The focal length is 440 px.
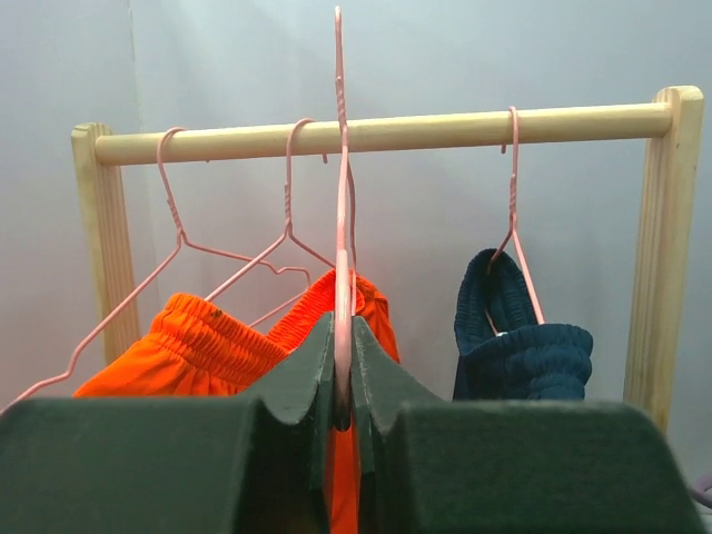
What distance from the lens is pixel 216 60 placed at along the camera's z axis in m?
0.62

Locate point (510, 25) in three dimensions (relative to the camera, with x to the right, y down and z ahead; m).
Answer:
(0.214, -0.323, 0.566)

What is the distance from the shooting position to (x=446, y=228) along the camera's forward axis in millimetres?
631

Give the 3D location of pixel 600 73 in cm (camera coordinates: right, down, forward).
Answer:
(33.2, -25.9, 56.6)

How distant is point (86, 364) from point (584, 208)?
696 mm

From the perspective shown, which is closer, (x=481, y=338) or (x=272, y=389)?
(x=272, y=389)

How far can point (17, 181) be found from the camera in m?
0.47

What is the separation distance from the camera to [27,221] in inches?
19.08

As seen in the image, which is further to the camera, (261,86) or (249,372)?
(261,86)

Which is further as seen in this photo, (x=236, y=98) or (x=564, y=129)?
(x=236, y=98)

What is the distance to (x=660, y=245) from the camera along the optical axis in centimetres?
37.1

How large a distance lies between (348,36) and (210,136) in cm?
30.7

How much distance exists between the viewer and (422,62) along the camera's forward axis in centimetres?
58.7

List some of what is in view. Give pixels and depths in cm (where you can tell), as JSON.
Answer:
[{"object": "hanger", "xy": [343, 223]}, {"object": "wooden rail", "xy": [389, 131], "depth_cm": 37.8}]

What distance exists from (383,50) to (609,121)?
1.103ft

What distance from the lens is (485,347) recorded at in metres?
0.31

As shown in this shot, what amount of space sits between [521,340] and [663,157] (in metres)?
0.23

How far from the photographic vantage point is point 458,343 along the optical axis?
391 mm
